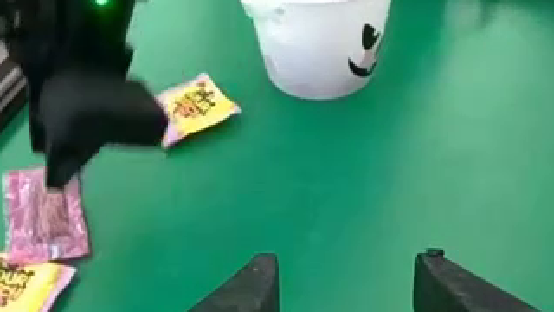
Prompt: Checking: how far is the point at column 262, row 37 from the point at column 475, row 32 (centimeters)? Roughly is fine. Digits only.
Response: 24

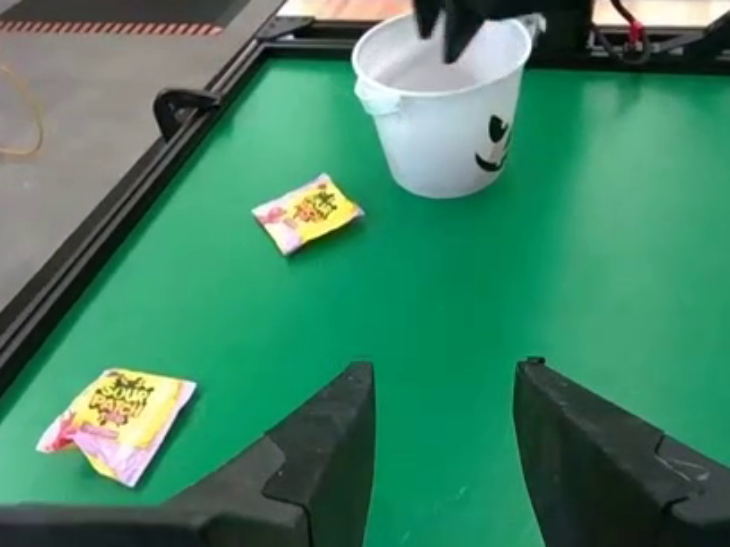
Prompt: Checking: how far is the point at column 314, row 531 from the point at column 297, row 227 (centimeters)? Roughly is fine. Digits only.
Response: 46

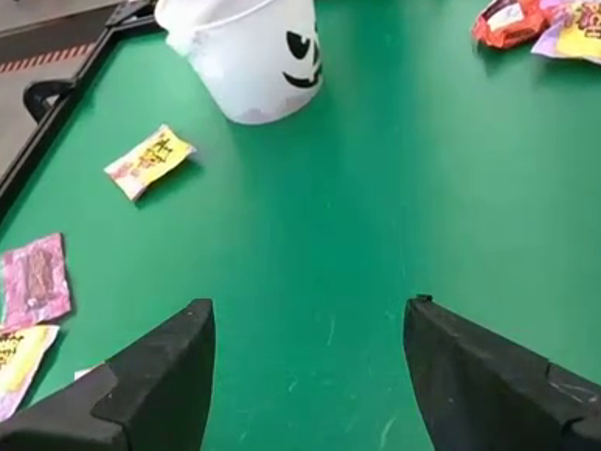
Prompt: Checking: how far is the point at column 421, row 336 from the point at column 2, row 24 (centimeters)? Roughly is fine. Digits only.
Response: 437

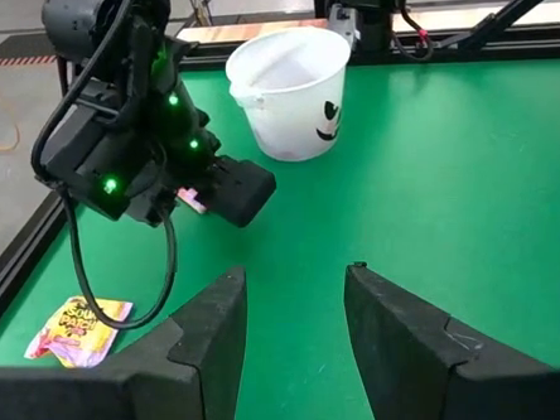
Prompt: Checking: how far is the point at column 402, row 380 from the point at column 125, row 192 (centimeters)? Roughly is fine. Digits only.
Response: 29

